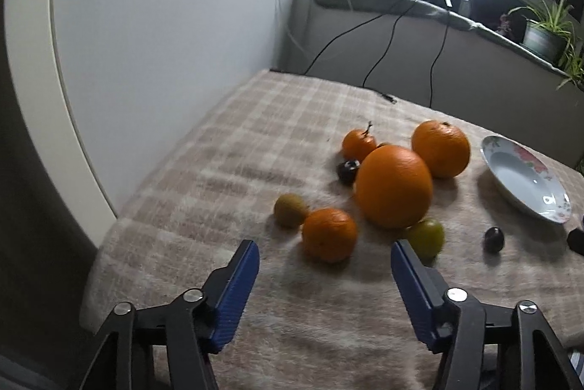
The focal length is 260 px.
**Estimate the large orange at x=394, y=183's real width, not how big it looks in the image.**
I'd estimate 0.065 metres.

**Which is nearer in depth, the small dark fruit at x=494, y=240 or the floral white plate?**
Looks like the small dark fruit.

